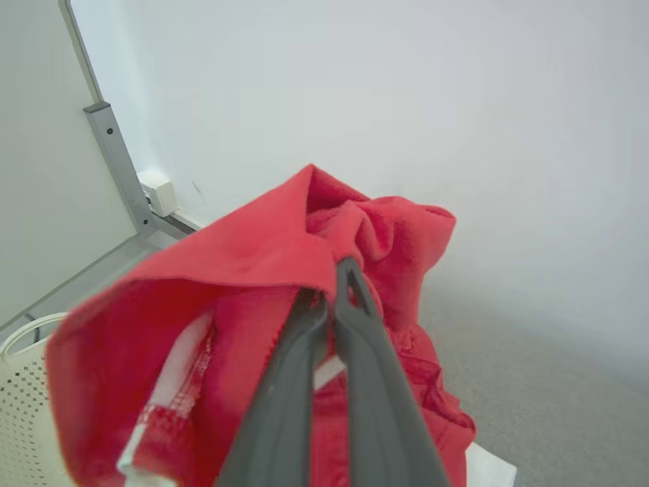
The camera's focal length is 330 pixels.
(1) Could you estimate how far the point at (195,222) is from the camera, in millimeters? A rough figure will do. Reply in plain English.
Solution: 725 millimetres or so.
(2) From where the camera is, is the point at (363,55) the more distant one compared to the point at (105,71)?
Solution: no
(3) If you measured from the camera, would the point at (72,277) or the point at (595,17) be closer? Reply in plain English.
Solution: The point at (595,17) is closest.
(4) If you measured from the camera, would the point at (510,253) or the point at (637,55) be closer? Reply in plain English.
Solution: The closer one is the point at (637,55).
